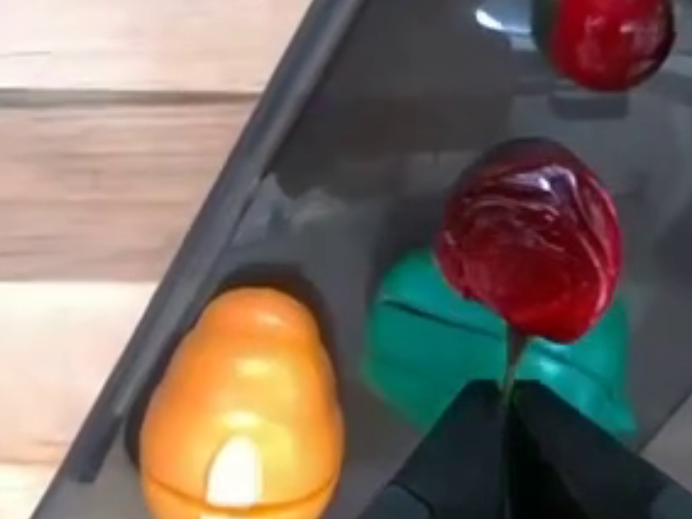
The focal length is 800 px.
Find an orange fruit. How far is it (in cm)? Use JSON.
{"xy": [233, 424], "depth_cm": 16.2}
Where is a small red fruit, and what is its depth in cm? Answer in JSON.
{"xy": [612, 18], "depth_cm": 14.5}
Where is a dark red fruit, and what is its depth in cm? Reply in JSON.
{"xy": [526, 241], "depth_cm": 10.9}
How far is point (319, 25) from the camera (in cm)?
16.2
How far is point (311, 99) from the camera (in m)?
0.168
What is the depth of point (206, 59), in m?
0.164
